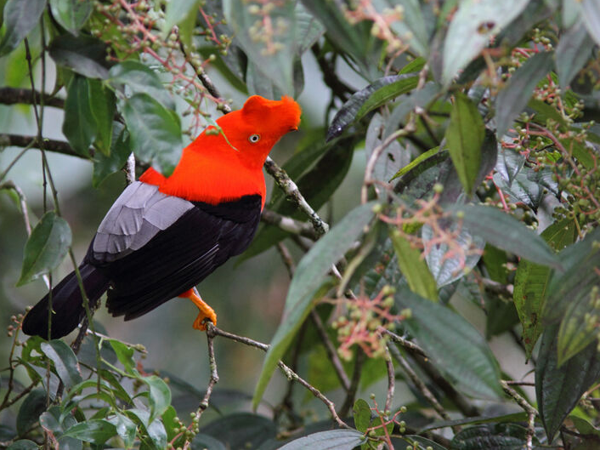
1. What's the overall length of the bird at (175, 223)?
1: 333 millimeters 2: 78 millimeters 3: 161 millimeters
1: 333 millimeters
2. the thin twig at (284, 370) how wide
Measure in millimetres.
5 millimeters
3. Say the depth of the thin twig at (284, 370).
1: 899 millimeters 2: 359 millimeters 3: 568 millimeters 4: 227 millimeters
1: 899 millimeters
